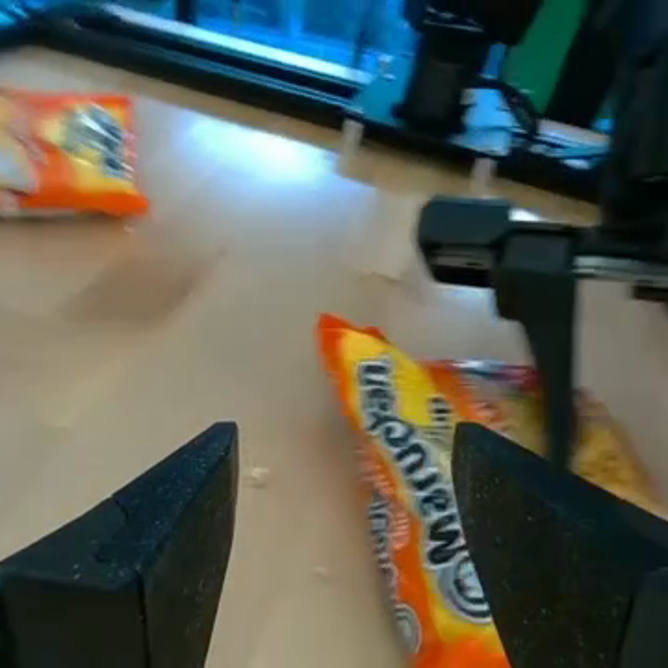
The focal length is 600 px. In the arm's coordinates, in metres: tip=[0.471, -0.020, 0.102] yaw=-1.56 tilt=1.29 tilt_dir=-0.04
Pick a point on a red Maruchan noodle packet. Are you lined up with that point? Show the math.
Red Maruchan noodle packet: at (407, 399)
Going straight down, the gripper lands: below the picture
Gap right in the picture: about 0.046 m
Gap up in the picture: about 0.092 m
Picture right, in the arm's axes = (cos(yaw), sin(yaw)) = (cos(-1.56), sin(-1.56)) = (0.011, -1.000)
Picture up, in the arm's axes = (-sin(yaw), cos(yaw)) = (1.000, 0.011)
Move = gap right * picture right + gap up * picture up = 0.046 * (0.011, -1.000) + 0.092 * (1.000, 0.011) = (0.093, -0.045) m
Target = tip + move = (0.471, -0.020) + (0.093, -0.045) = (0.564, -0.065) m
Distance to move = sqrt(0.093^2 + (-0.045)^2) = 0.103 m
Lined up (within 0.02 m)? 0.103 >= 0.02, so no
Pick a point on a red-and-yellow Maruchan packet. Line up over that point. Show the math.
Red-and-yellow Maruchan packet: at (36, 158)
Going straight down, the gripper lands: below the picture
Gap right in the picture: about -0.141 m
Gap up in the picture: about 0.248 m
Picture right, in the arm's axes = (cos(yaw), sin(yaw)) = (cos(-1.56), sin(-1.56)) = (0.011, -1.000)
Picture up, in the arm's axes = (-sin(yaw), cos(yaw)) = (1.000, 0.011)
Move = gap right * picture right + gap up * picture up = -0.141 * (0.011, -1.000) + 0.248 * (1.000, 0.011) = (0.246, 0.144) m
Target = tip + move = (0.471, -0.020) + (0.246, 0.144) = (0.717, 0.124) m
Distance to move = sqrt(0.246^2 + 0.144^2) = 0.285 m
Lined up before moving (within 0.02 m)? 0.285 >= 0.02, so no
